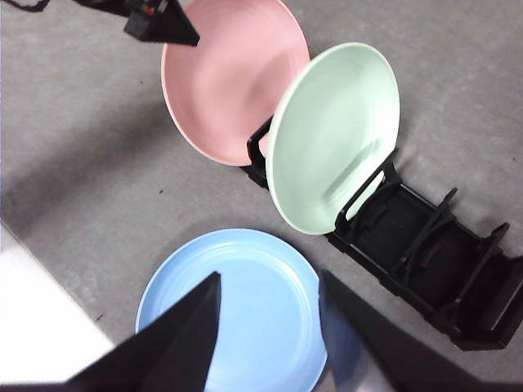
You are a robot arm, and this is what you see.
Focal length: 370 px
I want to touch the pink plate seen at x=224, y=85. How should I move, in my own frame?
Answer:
Shift 53 mm left, 34 mm up and 364 mm forward.
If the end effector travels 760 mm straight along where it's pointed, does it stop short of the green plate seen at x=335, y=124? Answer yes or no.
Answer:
no
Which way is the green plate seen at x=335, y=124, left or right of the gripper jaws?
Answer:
Hmm, right.
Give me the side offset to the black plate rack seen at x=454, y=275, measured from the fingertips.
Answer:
Probably 210 mm right.
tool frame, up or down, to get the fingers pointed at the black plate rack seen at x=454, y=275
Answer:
In the tool frame, pointing straight at the black plate rack seen at x=454, y=275 requires the gripper to move down.
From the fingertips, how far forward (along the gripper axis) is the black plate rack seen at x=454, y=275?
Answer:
That'd be 252 mm.
